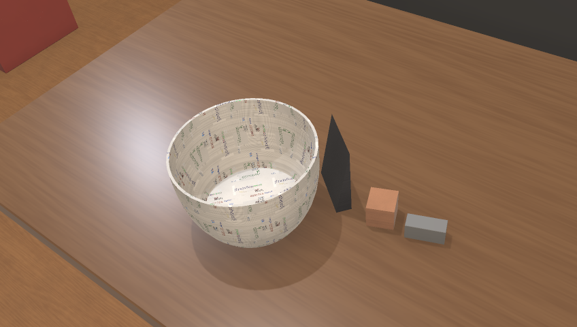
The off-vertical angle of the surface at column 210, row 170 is 21°.
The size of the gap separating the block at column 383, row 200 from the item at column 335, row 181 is 2.2 cm.
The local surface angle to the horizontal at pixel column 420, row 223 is 0°.
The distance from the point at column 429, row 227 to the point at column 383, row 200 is 5.9 cm.
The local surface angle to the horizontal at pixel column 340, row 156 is 78°.
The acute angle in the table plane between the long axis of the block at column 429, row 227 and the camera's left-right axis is 17°.
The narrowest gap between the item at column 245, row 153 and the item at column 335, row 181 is 2.2 cm.
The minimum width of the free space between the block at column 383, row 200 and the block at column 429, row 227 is 1.3 cm.
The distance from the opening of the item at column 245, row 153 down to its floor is 9.8 cm.
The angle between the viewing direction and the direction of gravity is 44°.
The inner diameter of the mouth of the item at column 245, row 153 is 16.4 cm.
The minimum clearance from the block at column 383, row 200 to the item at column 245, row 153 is 6.0 cm.
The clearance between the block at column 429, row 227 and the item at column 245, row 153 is 10.7 cm.
